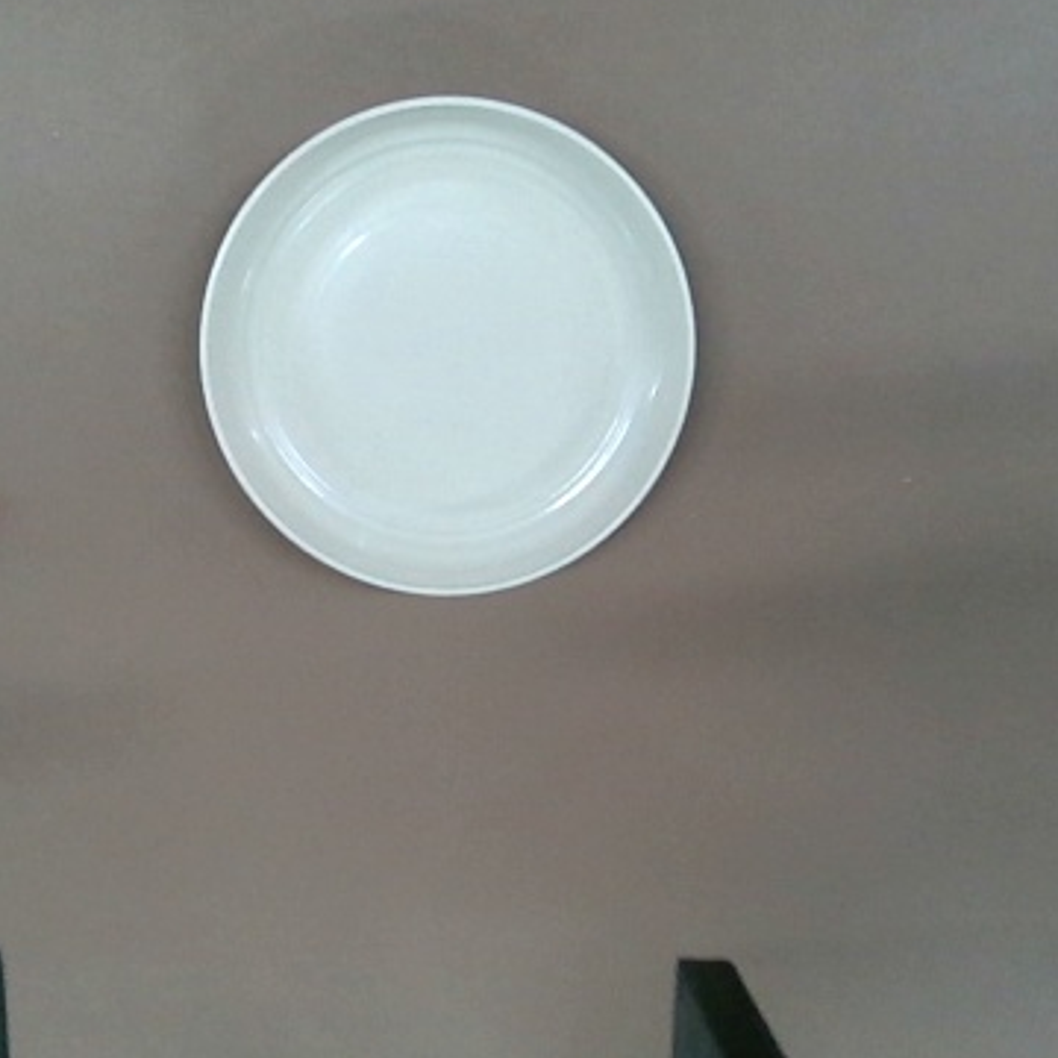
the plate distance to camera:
18.5 inches
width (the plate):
7.7 inches
